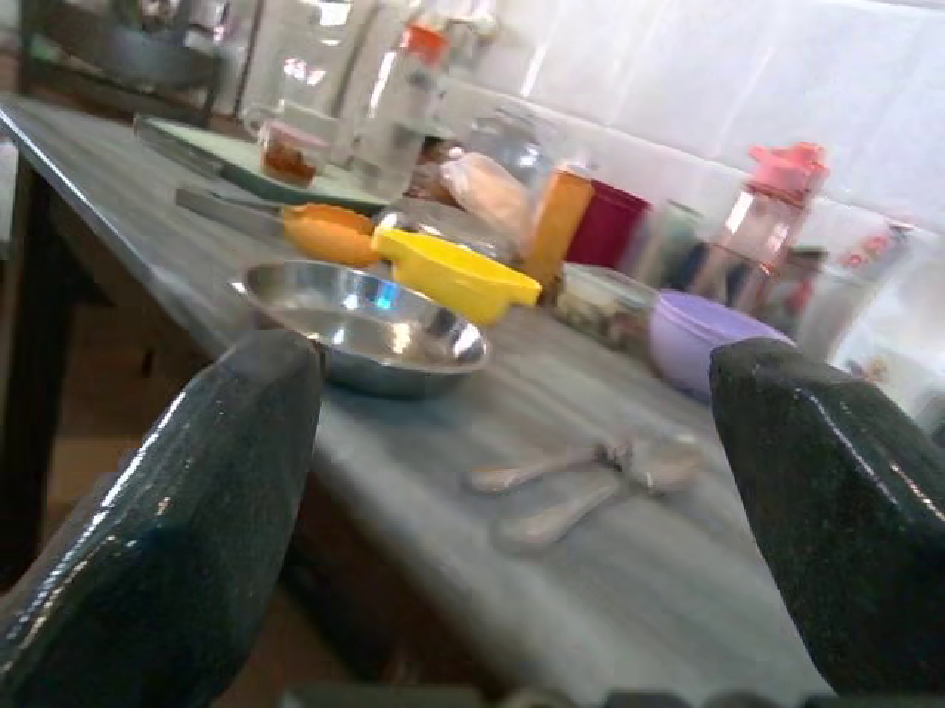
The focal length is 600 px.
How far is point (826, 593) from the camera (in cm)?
7.0
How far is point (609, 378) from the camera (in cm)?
53.0
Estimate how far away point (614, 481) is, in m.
0.341
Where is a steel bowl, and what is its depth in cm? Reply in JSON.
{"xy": [394, 345], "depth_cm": 39.4}
